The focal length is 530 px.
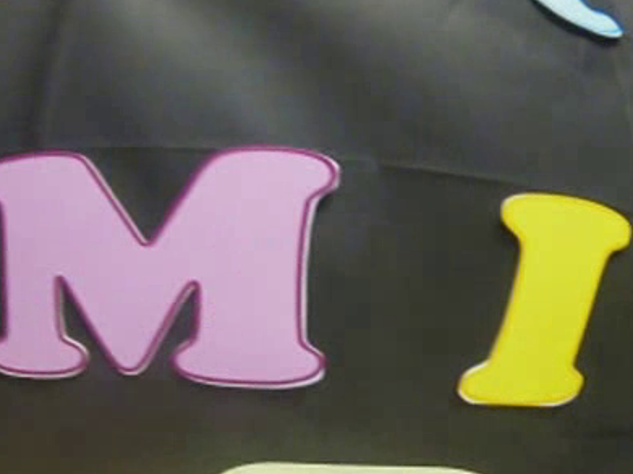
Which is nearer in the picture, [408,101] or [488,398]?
[408,101]

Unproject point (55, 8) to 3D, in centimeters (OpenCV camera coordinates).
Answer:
(-25.5, -30.2, 45.8)

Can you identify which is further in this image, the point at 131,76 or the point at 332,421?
the point at 332,421

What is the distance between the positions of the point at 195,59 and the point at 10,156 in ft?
0.720

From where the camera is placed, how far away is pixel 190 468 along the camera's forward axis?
552 millimetres

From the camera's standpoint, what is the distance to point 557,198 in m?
0.530

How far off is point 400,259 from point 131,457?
1.367 feet

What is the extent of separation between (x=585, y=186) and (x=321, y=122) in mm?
308

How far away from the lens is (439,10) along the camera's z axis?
0.501 m

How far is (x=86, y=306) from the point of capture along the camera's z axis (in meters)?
0.488

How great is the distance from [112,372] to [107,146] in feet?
0.911

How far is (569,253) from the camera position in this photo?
0.542 m

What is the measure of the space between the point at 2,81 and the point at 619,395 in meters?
0.868

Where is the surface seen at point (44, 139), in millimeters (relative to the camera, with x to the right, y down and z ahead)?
(-266, -127, 466)

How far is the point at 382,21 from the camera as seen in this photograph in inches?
19.52

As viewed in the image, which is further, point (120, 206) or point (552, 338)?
point (552, 338)

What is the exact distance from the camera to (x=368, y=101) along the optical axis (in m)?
0.501

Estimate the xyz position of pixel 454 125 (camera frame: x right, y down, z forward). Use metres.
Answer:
(0.144, -0.136, 0.512)

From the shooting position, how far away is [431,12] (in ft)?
1.640

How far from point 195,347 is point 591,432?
555mm

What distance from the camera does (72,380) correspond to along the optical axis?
507mm
